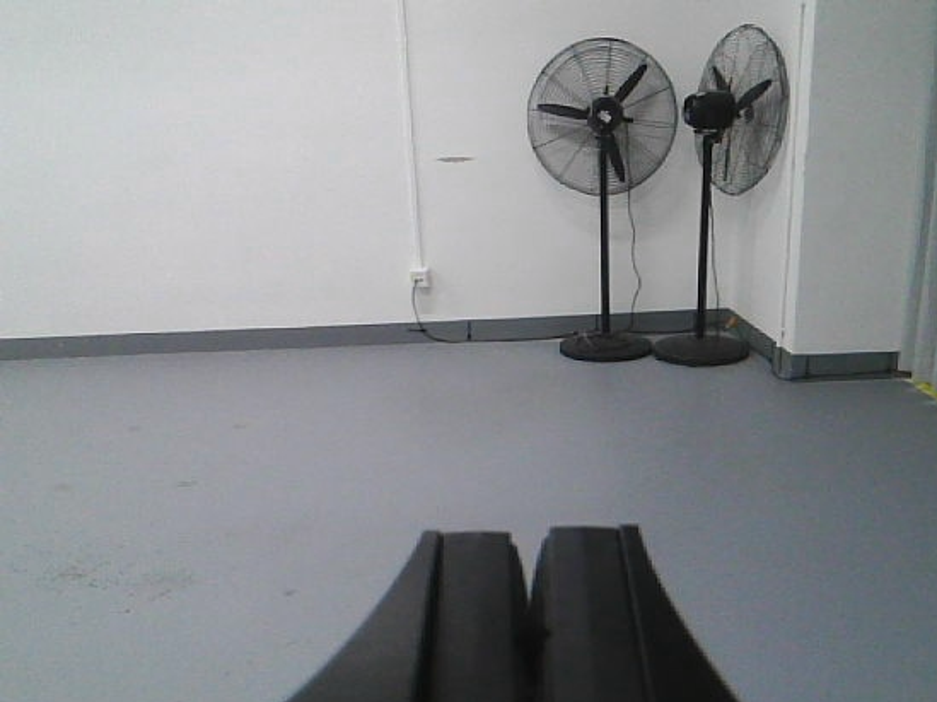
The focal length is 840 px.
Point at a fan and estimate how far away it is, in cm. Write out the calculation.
Position in the image: (601, 106)
Edges: (602, 38), (602, 361)
Size in pixels = 361 - 38 = 323 px
Real size ≈ 134.8 cm
Distance from the camera = focal length × real size / size in pixels = 840 × 134.8 / 323 = 350.6 cm
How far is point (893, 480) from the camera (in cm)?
236.3
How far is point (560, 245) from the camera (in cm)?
381.1
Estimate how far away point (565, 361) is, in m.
3.575
